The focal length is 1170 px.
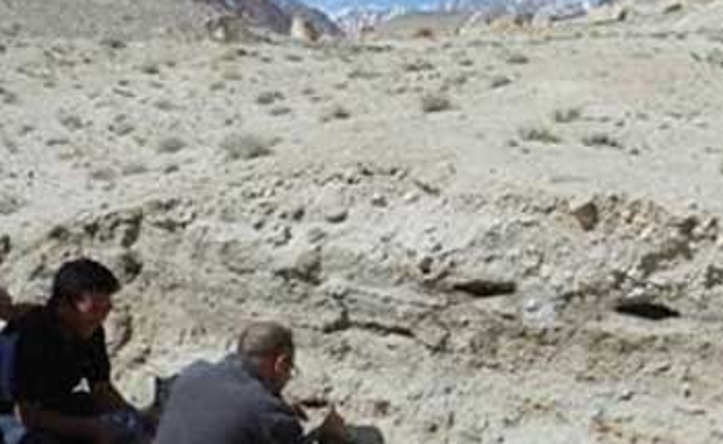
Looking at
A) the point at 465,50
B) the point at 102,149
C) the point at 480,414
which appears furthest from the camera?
the point at 465,50

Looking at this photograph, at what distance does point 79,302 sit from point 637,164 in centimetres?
348

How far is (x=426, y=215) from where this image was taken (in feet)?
21.3

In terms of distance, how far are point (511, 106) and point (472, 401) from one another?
4651mm

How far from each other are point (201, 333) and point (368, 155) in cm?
147

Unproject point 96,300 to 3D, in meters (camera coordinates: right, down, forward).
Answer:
(-1.29, 0.38, 5.72)

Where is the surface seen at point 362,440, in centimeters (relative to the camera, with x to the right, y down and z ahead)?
(1, 114, 605)

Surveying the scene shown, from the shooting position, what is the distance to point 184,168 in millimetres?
8834

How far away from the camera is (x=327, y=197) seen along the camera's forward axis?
682 cm

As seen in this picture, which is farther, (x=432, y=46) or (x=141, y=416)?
(x=432, y=46)

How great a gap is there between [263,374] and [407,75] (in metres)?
10.6

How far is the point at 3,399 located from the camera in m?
5.89

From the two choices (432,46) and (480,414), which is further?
(432,46)

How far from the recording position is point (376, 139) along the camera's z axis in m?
7.63

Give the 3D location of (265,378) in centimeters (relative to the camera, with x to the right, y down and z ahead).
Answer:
(-43, 71, 528)

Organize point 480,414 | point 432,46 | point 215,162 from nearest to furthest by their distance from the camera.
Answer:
point 480,414 < point 215,162 < point 432,46

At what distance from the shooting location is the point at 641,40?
56.0ft

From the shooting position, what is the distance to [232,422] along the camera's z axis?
16.7 ft

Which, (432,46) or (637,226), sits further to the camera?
(432,46)

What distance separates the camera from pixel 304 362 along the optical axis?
21.2 feet

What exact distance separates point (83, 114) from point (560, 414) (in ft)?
33.9

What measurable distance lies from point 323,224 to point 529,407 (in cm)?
164

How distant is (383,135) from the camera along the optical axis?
7773 millimetres
